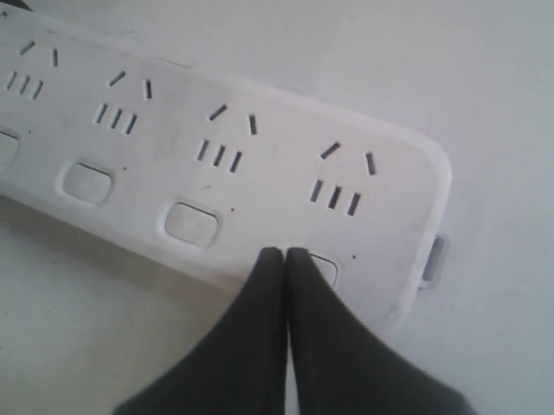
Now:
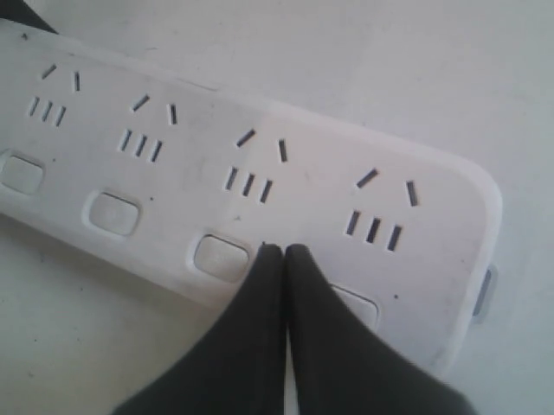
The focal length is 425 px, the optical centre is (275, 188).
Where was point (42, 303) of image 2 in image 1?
[52, 301]
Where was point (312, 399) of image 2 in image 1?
on the gripper
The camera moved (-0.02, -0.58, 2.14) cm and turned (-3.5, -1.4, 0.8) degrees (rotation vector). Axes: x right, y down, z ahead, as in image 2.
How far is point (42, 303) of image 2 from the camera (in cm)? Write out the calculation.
Match in image 1: (52, 301)
Lens distortion: small
Corrected for the turn = (52, 301) rotated by (3.5, 1.4, -0.8) degrees = (70, 275)
Shift in x = 70 - 42 = 28 px
Pixels from centre = 70 - 275 = -205 px
Depth = (focal length * move right - pixels from centre * move ahead) / shift = (425 * (-0.02) - (-205) * 2.14) / 28 = (-8.5 - (-438.7)) / 28 = 430.2 / 28 = 15.4 cm
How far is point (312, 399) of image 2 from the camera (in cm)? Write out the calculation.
Match in image 1: it moves with the camera, so can't triangulate
Depth ~ 6.2 cm
